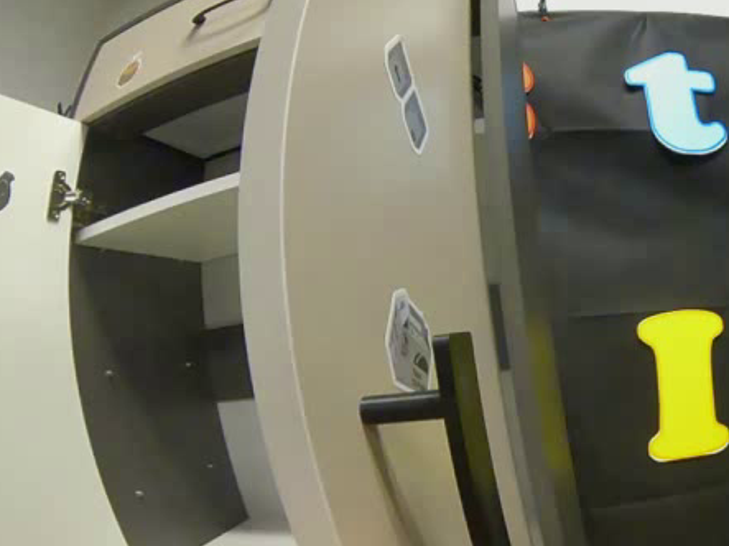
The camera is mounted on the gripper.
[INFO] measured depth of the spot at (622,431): 32.5 inches
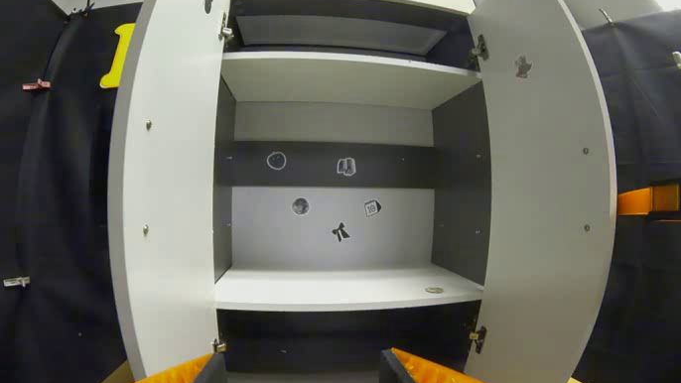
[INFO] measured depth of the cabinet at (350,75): 22.7 inches
